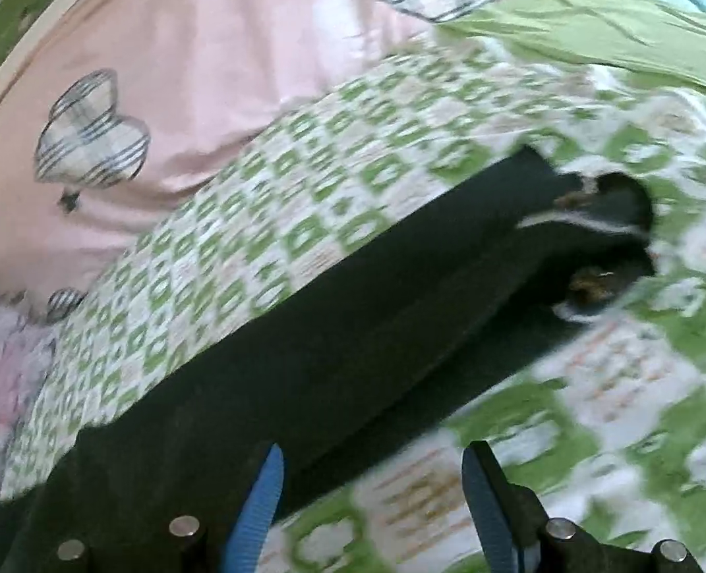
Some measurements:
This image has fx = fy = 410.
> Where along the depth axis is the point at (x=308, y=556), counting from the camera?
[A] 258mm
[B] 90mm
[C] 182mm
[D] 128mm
[D]
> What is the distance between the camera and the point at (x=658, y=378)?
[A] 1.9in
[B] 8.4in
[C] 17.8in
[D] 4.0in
[D]
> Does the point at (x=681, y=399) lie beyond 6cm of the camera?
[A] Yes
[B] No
[A]
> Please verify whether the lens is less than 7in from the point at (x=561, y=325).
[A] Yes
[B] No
[A]
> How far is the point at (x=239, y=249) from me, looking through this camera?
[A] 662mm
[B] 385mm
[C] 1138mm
[B]
